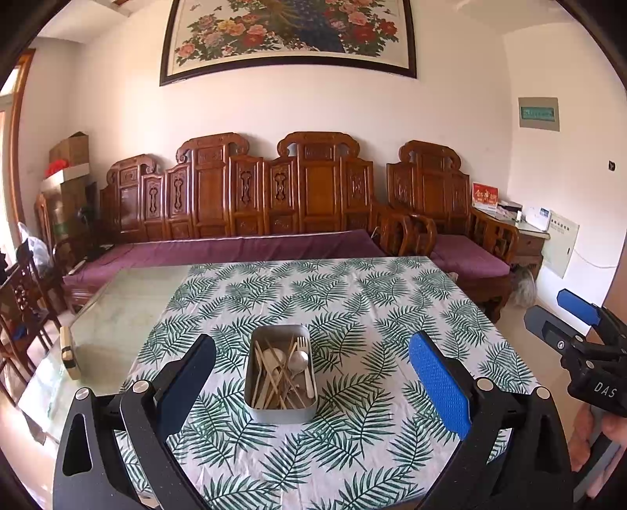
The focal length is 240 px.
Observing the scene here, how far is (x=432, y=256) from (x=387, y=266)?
0.439 m

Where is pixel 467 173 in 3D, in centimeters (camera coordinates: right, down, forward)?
(119.2, -72.2, 148.5)

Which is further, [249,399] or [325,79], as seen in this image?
[325,79]

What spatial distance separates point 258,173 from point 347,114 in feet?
2.301

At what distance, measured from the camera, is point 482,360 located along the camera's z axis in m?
0.445

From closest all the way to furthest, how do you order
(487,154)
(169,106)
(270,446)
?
1. (270,446)
2. (169,106)
3. (487,154)

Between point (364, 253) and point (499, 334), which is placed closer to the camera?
point (499, 334)

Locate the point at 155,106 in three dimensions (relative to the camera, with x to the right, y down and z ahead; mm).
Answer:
(-1127, -1146, 1161)

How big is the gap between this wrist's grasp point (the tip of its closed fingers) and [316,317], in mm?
498

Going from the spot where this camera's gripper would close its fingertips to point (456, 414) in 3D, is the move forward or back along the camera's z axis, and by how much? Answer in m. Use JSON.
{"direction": "back", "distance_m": 0.068}

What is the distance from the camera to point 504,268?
1062mm

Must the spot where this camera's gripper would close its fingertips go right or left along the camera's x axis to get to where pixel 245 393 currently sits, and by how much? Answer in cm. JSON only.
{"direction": "left", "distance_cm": 11.3}

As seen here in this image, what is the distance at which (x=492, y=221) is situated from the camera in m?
1.263

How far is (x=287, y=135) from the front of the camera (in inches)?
52.96

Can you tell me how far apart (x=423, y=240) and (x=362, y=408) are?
96.4 centimetres

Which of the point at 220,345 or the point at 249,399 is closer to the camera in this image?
the point at 249,399

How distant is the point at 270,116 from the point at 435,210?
4.239ft

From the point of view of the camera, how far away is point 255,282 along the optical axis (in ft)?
2.516

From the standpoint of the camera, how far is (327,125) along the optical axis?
1.364 meters

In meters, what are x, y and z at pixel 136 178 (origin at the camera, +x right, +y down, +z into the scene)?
(-1.290, -0.650, 1.330)

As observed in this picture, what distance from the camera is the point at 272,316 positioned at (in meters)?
0.618

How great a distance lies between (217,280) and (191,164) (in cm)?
104.7

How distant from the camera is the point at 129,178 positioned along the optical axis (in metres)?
1.321

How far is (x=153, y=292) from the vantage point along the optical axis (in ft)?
2.275

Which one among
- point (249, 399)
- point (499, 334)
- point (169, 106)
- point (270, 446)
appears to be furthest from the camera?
point (169, 106)

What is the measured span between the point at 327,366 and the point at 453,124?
185.0 centimetres

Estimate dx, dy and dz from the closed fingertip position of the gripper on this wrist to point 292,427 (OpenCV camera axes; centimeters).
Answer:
(-3.5, 23.8, 21.5)
